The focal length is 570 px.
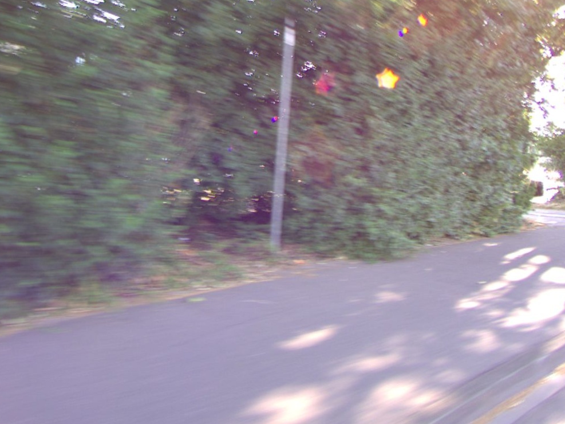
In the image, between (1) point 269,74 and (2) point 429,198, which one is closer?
(1) point 269,74

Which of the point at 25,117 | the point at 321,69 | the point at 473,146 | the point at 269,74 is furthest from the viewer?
the point at 473,146

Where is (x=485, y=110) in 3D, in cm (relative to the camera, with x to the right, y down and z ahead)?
(355, -176, 1091)

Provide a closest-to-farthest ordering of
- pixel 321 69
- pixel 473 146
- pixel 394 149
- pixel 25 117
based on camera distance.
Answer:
pixel 25 117 < pixel 321 69 < pixel 394 149 < pixel 473 146

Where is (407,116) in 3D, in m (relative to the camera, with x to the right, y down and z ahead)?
(1.79, -1.36, 8.75)

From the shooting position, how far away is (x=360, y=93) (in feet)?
27.2

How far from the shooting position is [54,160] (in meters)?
4.45

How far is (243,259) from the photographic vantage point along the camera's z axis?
7.04m

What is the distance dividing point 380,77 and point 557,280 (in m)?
3.30

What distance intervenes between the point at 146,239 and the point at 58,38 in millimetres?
2038

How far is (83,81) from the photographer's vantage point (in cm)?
492

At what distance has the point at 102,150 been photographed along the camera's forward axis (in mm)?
4994

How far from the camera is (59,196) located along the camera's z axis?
16.0 feet

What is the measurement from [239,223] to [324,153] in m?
1.51

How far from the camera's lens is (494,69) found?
11.2m

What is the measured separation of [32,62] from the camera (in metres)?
4.60

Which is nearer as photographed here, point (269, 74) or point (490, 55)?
point (269, 74)

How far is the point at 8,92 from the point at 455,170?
7.94 metres

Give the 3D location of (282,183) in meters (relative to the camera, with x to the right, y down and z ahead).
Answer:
(-0.02, -0.39, 8.06)

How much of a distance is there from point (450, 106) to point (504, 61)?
3.27 m

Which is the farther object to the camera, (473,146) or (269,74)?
(473,146)

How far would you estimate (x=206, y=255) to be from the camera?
6.61 meters

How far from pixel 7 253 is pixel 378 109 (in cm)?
551
